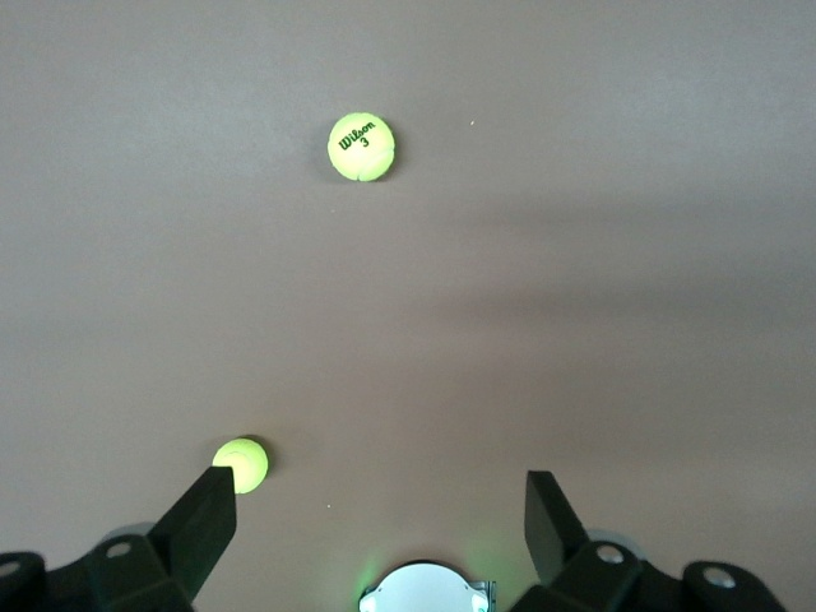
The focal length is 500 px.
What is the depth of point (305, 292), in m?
0.594
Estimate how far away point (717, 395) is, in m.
0.638
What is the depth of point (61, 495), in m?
0.674
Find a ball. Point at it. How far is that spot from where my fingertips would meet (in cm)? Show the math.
Where the fingertips would meet: pixel (380, 498), depth ≈ 16.4 cm
Ball: pixel (361, 139), depth ≈ 48.5 cm
Forward = object depth - fingertip depth = 48.5 - 16.4 = 32.1 cm
Right of the fingertips ≈ -3.9 cm
Down from the fingertips ≈ -23.1 cm
Distance = √(forward² + right² + down²) = √(32.1² + (-3.9)² + (-23.1)²) = 39.7 cm
